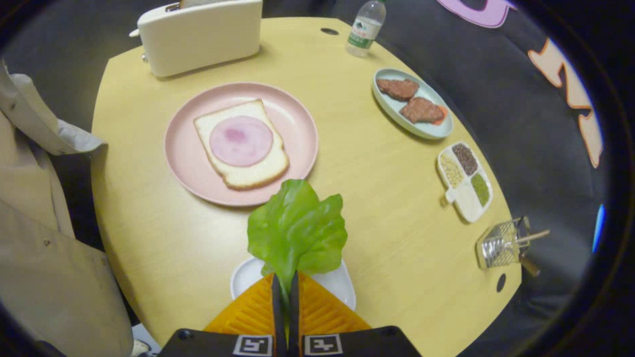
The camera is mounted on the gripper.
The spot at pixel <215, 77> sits 35.0 centimetres from the camera.
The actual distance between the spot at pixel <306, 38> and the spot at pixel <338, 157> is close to 43.5 centimetres.
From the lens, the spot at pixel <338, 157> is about 34.3 centimetres away.
